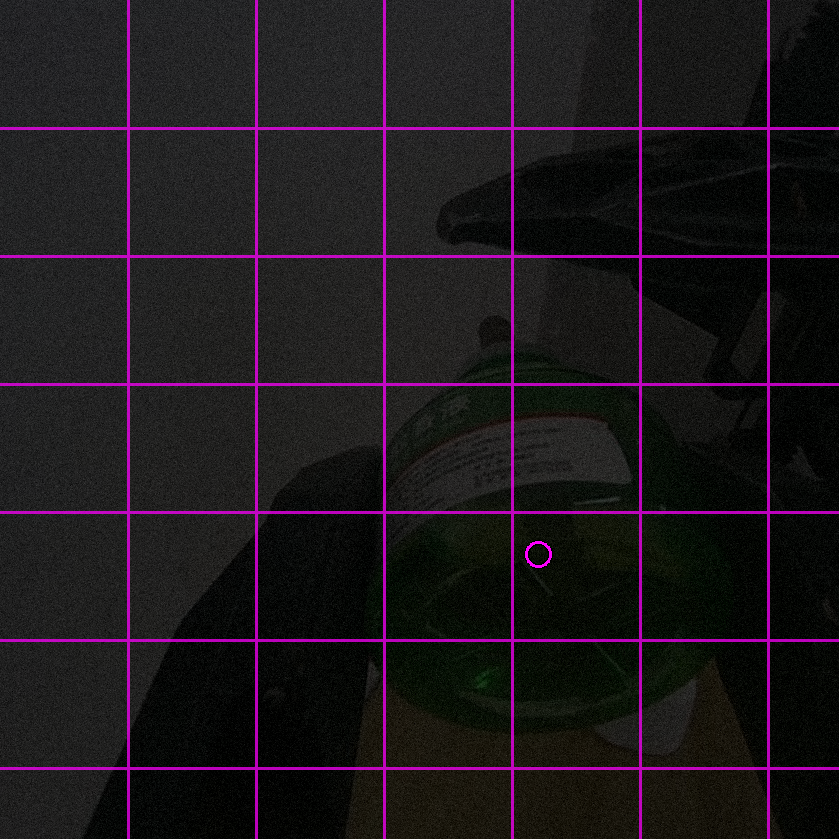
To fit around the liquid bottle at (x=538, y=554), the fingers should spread 1.5 inches.
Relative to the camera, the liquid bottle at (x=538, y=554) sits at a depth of 2.7 inches.
